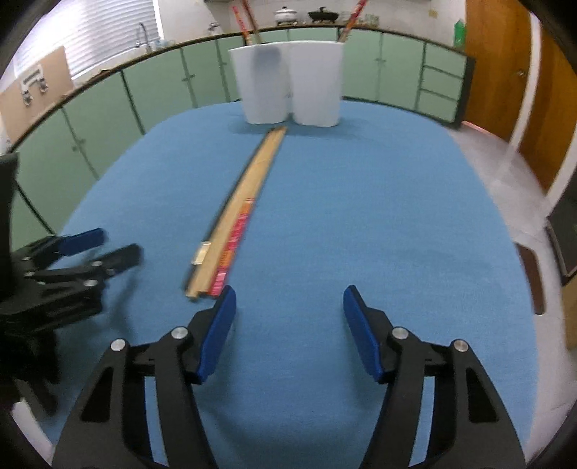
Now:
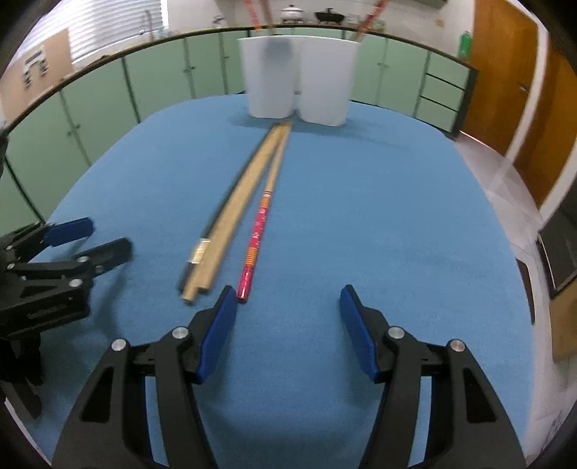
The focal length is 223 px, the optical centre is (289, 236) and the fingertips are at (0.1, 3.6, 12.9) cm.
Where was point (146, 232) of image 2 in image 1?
[152, 238]
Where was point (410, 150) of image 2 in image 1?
[403, 144]
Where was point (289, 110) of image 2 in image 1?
[285, 114]
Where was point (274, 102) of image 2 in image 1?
[268, 107]
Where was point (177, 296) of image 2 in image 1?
[182, 295]
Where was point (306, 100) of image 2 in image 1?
[299, 103]
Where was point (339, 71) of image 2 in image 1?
[327, 72]
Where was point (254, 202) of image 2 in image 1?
[251, 207]
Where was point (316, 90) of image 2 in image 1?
[307, 93]
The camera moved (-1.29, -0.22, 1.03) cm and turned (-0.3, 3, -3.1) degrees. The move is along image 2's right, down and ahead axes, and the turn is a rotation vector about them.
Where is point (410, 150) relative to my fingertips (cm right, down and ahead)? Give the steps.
Same point in image 1: (403, 144)
Lens distortion: significant, but it mostly cancels in the depth
Without the rotation = (403, 144) rotated by (0.3, -3, 3.1) degrees = (394, 151)
Parallax in x = 394 − 410 = -16 px
Pixels from centre = 394 − 289 = 105 px
Depth = (focal length × move right − pixels from centre × move ahead) / parallax = (223 × (-1.29) − 105 × 1.03) / (-16) = (-287.67 − 108.15) / (-16) = -395.82 / (-16) = 24.7 cm
Right of the camera ≈ 15.9 cm
Down from the camera ≈ -11.5 cm
Offset = (right, down, depth) − fingertips = (15.9, -11.5, 24.7) − (0.1, 3.6, 12.9) = (15.8, -15.1, 11.8) cm
If I closed now, would that point be between the fingertips? no
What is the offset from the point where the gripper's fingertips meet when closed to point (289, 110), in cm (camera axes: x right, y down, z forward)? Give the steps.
Same point in image 1: (285, 114)
Lens distortion: too large to triangulate
Estimated depth ≈ 28.3 cm
Right of the camera ≈ 0.0 cm
Down from the camera ≈ -18.2 cm
Offset = (right, down, depth) − fingertips = (0.0, -18.2, 28.3) − (0.1, 3.6, 12.9) = (-0.1, -21.8, 15.4) cm
If I closed now, would that point be between the fingertips? no
